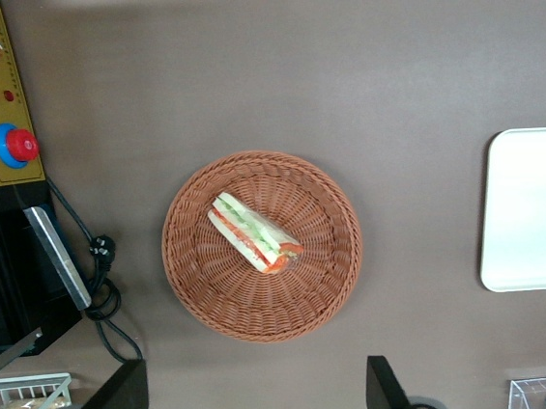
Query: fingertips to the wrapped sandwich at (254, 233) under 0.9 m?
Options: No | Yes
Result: Yes
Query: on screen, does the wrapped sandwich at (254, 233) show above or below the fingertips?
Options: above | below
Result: above
